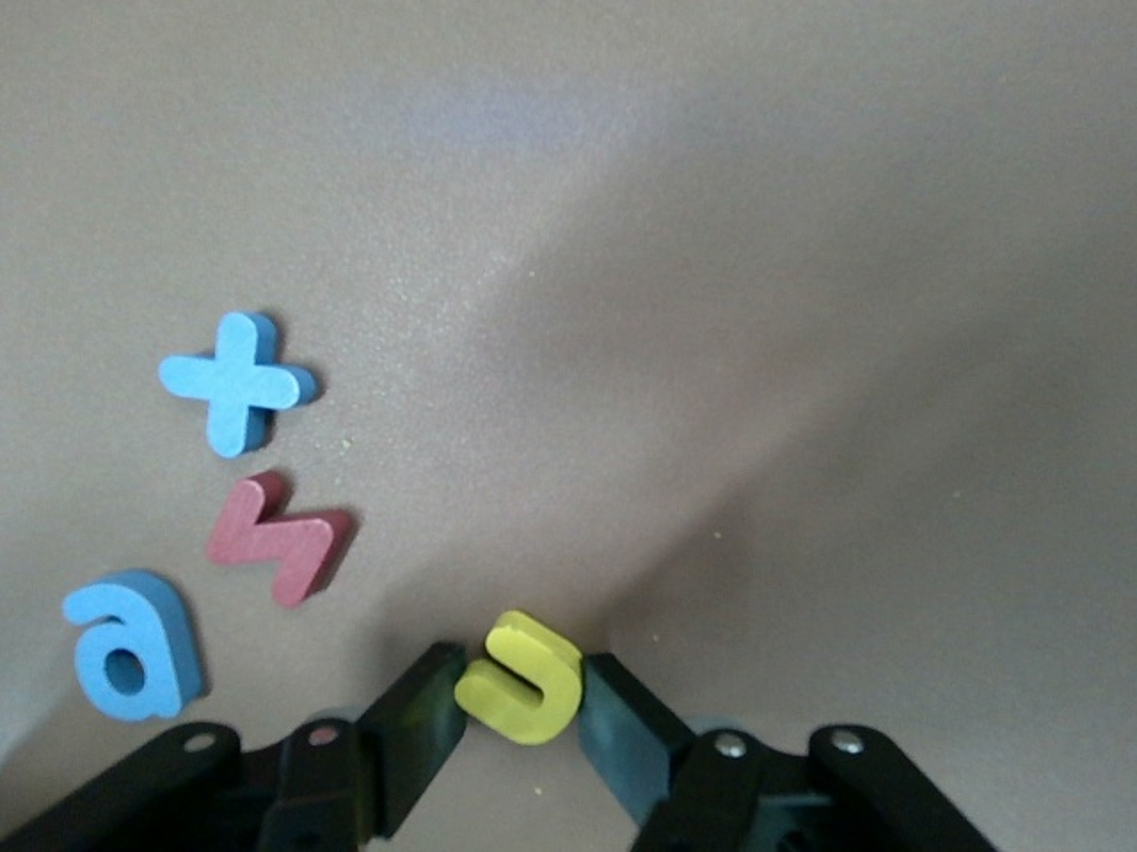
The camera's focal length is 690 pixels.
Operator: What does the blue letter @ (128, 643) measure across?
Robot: ~26 millimetres
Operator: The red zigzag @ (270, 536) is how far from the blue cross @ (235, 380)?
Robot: ~34 millimetres
